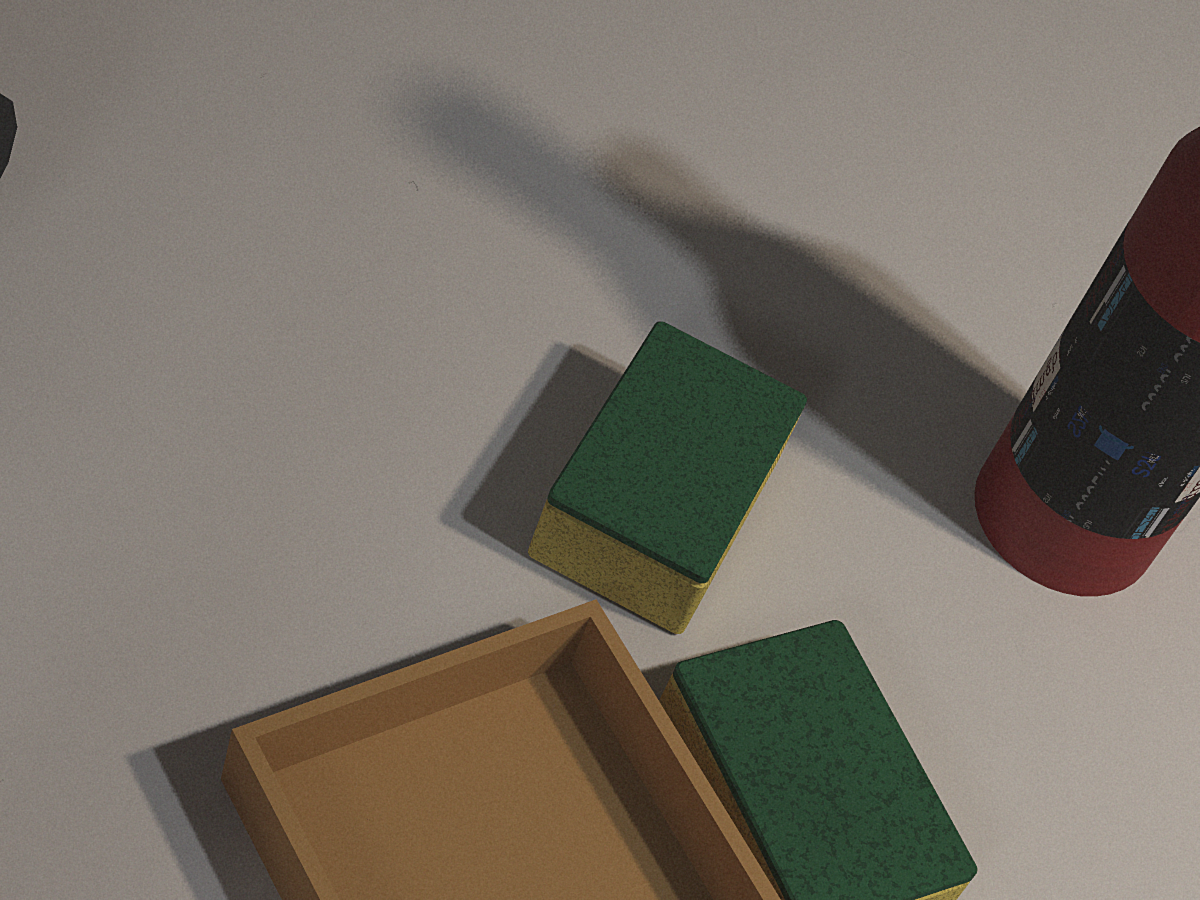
Q: How far is the sponge seen at [666, 476] from me, looking through this camera in millimetres? Leave out the unit.
A: 894
Q: What distance is the spot at [839, 243] from the camera at in millimetres? Leave out the unit.
A: 1043
Q: What distance is the spot at [1038, 791] from the camera at in millimetres? Leave out the unit.
A: 900
Q: what depth is the spot at [72, 89] at
Measure in millimetres. Leave out the unit.
A: 995
